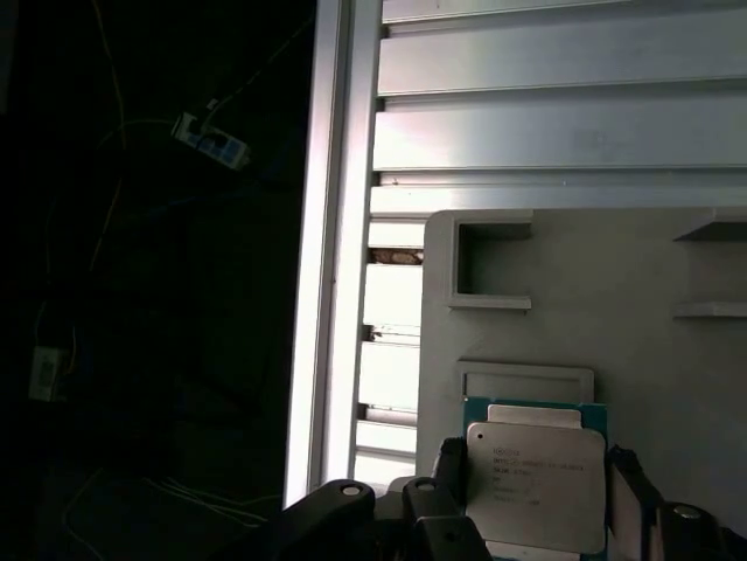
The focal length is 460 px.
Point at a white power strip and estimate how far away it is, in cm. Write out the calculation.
Location: (231, 152)
Endpoints: (206, 154), (219, 128)
Size in the image = √((219 − 206)² + (154 − 128)²) = 29 px
Real size ≈ 7.3 cm
Depth = focal length × real size ÷ size in the image = 460 × 7.3 ÷ 29 = 115.8 cm
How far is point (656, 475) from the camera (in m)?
0.190
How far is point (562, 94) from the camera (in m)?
0.215
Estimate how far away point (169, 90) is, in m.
1.205
